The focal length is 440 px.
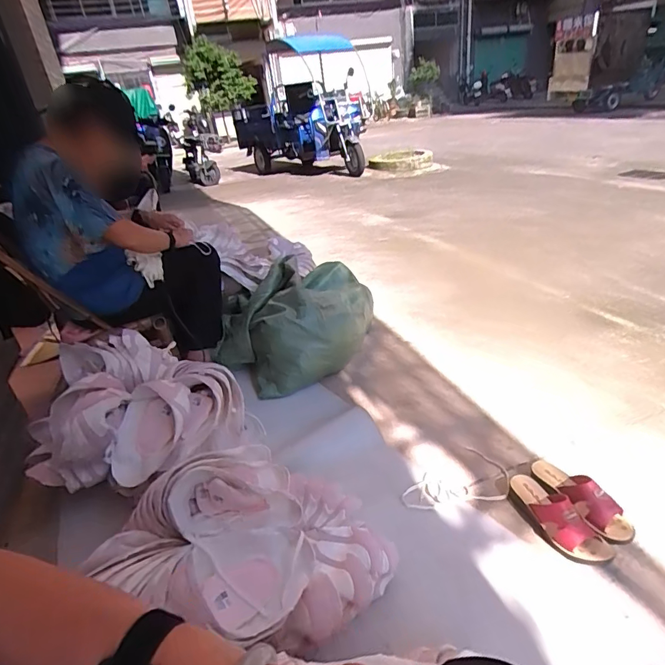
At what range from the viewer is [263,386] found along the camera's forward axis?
134.5 cm

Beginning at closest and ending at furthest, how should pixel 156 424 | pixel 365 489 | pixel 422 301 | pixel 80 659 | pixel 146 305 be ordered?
pixel 80 659
pixel 156 424
pixel 365 489
pixel 146 305
pixel 422 301

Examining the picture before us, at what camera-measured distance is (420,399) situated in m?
1.34

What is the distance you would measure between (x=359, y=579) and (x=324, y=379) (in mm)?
773

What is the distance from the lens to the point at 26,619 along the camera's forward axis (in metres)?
0.26

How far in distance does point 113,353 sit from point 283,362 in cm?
47.7

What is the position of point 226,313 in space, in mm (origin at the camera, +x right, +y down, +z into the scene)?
(-370, -65, 1534)

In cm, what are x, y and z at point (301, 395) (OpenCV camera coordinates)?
(-9.8, 19.8, 138.5)

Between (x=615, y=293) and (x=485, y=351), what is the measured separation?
76.4 centimetres

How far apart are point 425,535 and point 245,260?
1075 millimetres

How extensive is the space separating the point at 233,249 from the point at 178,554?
1067mm

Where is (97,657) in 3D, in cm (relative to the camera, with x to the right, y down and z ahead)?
(-13.4, 18.4, 24.9)

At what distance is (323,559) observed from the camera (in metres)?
0.75

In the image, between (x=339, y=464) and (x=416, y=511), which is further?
(x=339, y=464)

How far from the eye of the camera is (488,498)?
3.249 ft

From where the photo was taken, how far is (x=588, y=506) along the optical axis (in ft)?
2.97

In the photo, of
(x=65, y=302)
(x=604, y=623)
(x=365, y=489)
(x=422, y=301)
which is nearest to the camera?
(x=604, y=623)

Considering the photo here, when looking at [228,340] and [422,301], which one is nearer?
[228,340]

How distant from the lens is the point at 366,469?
3.683 feet

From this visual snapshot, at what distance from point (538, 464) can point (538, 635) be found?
1.218 ft

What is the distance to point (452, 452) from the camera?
3.714 ft

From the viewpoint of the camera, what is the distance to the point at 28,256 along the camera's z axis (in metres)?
1.17

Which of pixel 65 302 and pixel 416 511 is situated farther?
pixel 65 302
